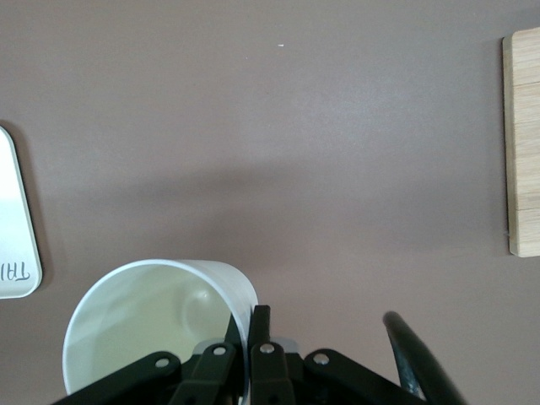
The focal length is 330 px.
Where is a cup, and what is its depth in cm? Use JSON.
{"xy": [153, 305], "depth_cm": 18.0}
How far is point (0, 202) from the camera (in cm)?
39.8
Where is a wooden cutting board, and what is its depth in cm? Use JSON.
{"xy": [520, 46], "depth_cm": 32.4}
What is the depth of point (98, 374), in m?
0.138
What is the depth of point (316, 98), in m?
0.358
